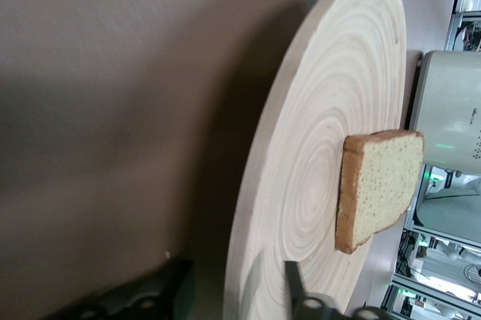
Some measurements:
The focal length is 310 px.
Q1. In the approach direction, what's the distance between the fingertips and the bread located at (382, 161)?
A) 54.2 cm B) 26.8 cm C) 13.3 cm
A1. C

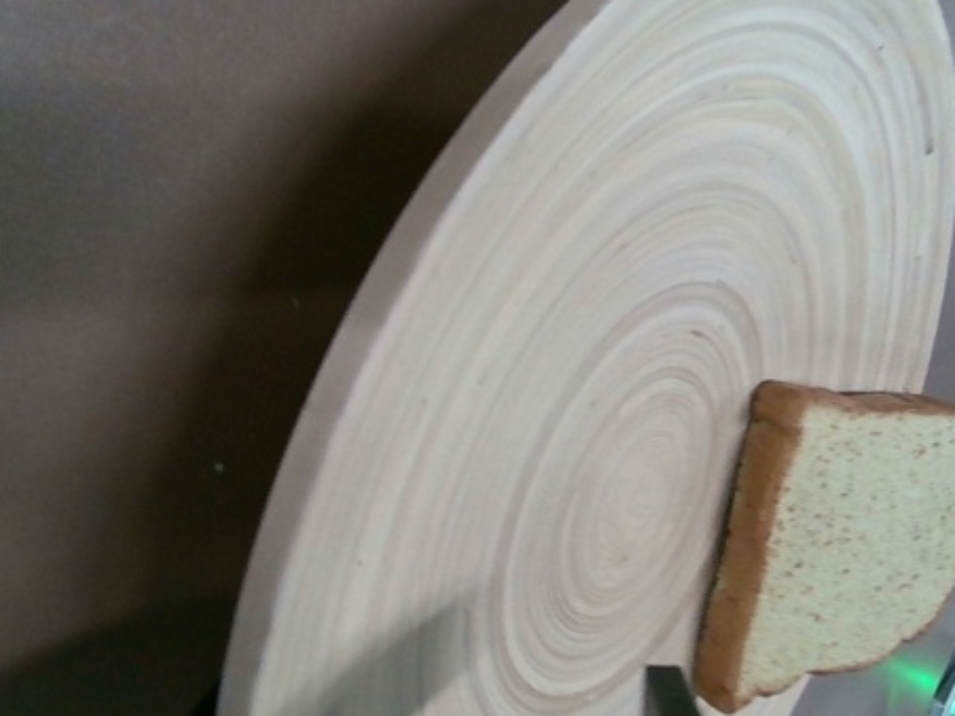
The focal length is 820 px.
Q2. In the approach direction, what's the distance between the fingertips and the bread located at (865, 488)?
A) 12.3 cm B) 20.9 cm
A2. A

